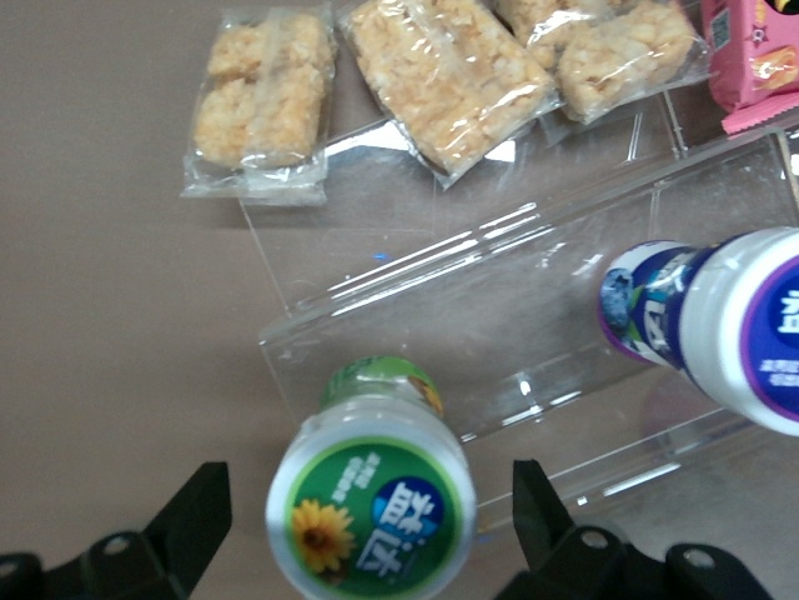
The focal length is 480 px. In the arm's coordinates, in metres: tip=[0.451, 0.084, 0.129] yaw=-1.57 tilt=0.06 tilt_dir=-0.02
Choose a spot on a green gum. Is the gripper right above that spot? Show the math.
Green gum: at (371, 515)
Going straight down, the gripper lands at: (374, 466)
Gap right in the picture: about 0.002 m
Gap up in the picture: about 0.002 m
Picture right, in the arm's axes = (cos(yaw), sin(yaw)) = (cos(-1.57), sin(-1.57)) = (0.001, -1.000)
Picture up, in the arm's axes = (-sin(yaw), cos(yaw)) = (1.000, 0.001)
Move = gap right * picture right + gap up * picture up = 0.002 * (0.001, -1.000) + 0.002 * (1.000, 0.001) = (0.002, -0.002) m
Goal = tip + move = (0.451, 0.084) + (0.002, -0.002) = (0.453, 0.082) m
Distance to move = sqrt(0.002^2 + (-0.002)^2) = 0.003 m
Lined up (within 0.02 m)? 0.003 < 0.02, so yes
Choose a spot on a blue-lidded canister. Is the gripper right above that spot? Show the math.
Blue-lidded canister: at (749, 330)
Going straight down, the gripper lands at: (374, 466)
Gap right in the picture: about 0.097 m
Gap up in the picture: about 0.046 m
Picture right, in the arm's axes = (cos(yaw), sin(yaw)) = (cos(-1.57), sin(-1.57)) = (0.001, -1.000)
Picture up, in the arm's axes = (-sin(yaw), cos(yaw)) = (1.000, 0.001)
Move = gap right * picture right + gap up * picture up = 0.097 * (0.001, -1.000) + 0.046 * (1.000, 0.001) = (0.046, -0.097) m
Goal = tip + move = (0.451, 0.084) + (0.046, -0.097) = (0.497, -0.013) m
Distance to move = sqrt(0.046^2 + (-0.097)^2) = 0.107 m
Lined up (within 0.02 m)? 0.107 >= 0.02, so no
